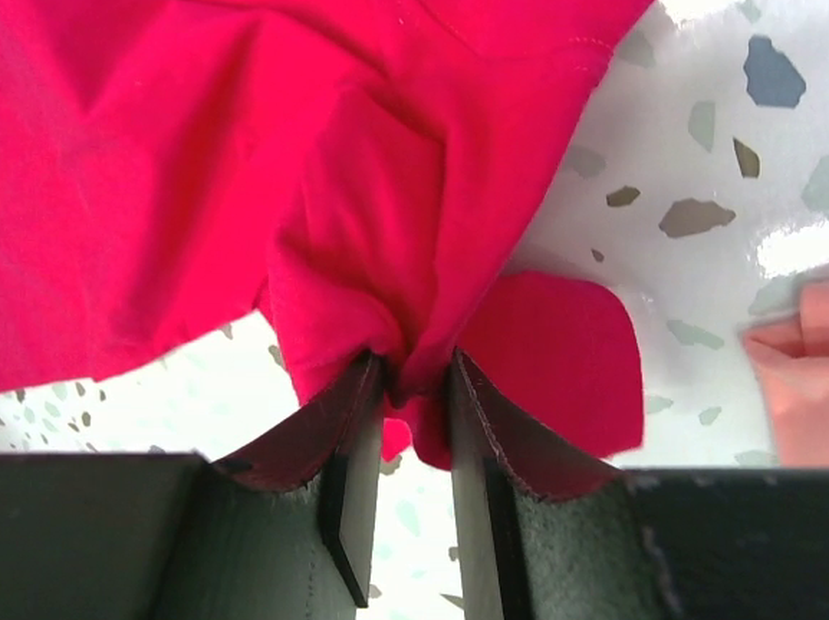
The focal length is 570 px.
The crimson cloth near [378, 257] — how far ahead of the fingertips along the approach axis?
3.0 centimeters
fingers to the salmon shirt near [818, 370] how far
11.2 centimeters
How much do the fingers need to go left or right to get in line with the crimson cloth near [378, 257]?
left: 1.0 centimeters
